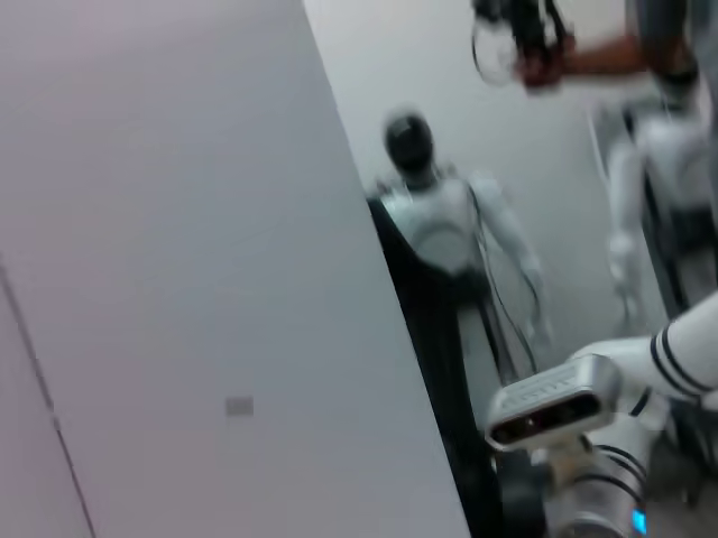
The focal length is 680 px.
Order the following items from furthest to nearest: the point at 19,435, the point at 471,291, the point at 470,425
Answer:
the point at 471,291
the point at 470,425
the point at 19,435

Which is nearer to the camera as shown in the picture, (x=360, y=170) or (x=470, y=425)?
(x=470, y=425)

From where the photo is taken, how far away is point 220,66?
2.342 ft

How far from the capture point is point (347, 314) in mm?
738

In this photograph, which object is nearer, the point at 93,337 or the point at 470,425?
the point at 93,337

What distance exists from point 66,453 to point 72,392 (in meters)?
0.066

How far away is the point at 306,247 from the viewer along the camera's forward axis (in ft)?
2.399

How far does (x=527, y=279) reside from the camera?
218.4cm

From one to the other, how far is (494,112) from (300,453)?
202.3 cm

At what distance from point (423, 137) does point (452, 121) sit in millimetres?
488

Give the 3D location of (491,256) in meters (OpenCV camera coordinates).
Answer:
(0.475, -0.053, 2.306)

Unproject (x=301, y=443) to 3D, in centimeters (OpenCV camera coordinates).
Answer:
(-5.4, 18.7, 74.5)

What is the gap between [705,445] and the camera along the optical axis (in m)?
2.236

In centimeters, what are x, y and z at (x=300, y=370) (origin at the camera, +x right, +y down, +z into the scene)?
(-5.5, 10.7, 74.0)

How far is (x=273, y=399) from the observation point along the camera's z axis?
0.742 meters

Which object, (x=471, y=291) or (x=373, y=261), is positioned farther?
(x=471, y=291)

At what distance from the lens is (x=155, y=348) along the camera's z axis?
734 mm

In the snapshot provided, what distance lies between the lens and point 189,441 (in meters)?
0.742

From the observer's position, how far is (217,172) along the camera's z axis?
722 millimetres

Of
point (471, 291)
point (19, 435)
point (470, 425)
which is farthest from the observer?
point (471, 291)

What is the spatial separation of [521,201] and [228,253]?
6.485 feet

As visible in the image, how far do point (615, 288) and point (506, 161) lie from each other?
620 mm

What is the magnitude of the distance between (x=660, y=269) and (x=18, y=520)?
209.3 cm
